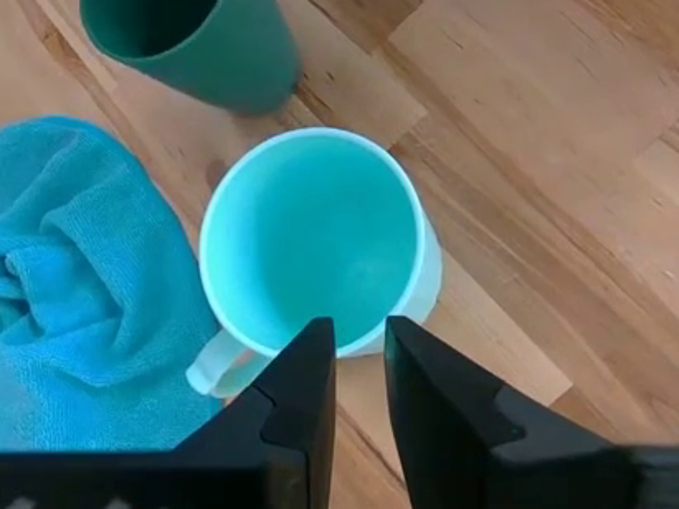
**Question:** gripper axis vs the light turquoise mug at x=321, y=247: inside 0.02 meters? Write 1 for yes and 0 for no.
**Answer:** 0

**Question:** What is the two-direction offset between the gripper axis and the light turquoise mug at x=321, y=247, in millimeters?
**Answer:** left by 7 millimeters and down by 42 millimeters

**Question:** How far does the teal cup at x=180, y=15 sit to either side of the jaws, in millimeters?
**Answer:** left by 79 millimeters

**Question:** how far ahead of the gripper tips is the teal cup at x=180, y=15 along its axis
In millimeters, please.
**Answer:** approx. 205 millimeters

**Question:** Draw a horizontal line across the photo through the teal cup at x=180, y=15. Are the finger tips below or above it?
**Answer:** below

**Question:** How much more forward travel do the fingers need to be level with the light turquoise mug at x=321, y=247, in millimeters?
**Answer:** approx. 166 millimeters

